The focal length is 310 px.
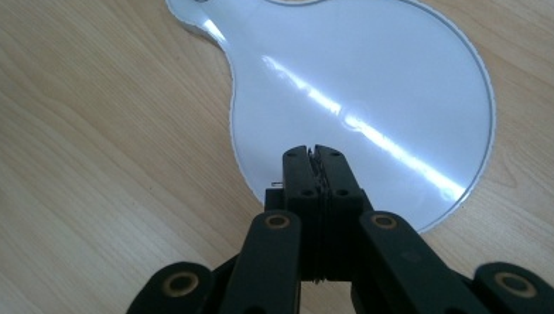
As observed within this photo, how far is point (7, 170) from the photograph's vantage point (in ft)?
0.856

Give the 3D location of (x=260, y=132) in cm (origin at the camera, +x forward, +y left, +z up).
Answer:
(21.0, 1.1, 1.7)

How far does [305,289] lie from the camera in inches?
8.26

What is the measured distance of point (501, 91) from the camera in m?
0.194

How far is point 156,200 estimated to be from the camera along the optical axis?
0.234 m

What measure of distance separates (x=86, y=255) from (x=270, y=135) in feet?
0.574

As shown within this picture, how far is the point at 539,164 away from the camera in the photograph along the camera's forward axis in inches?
7.41

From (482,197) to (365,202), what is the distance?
0.496 ft

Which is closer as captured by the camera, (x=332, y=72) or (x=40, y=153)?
(x=332, y=72)

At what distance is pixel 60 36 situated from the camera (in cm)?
25.8

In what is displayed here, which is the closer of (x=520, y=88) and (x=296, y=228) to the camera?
(x=296, y=228)

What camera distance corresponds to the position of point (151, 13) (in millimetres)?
244

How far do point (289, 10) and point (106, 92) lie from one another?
0.157 metres

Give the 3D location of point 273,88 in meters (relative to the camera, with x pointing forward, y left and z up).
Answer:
(0.211, 0.002, 0.047)

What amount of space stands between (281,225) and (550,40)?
229 millimetres

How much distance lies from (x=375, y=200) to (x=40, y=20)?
0.308 metres

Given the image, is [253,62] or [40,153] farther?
[40,153]

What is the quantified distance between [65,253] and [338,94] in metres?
0.244

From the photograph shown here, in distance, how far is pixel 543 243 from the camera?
185 mm

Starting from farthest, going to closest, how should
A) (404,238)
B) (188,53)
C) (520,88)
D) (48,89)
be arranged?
(48,89), (188,53), (520,88), (404,238)

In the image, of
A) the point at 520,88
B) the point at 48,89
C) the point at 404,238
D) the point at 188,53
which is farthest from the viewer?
the point at 48,89

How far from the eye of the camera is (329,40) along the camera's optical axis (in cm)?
20.7

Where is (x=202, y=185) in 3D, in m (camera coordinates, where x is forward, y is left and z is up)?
(0.228, 0.055, -0.021)
